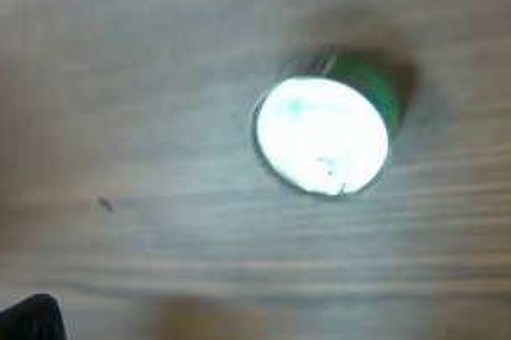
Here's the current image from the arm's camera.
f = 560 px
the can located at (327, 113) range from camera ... 11 inches.
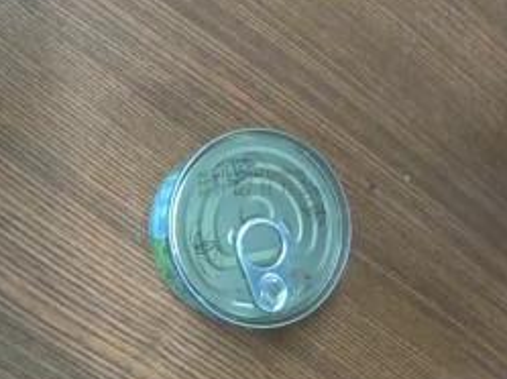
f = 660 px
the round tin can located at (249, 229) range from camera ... 10 inches.
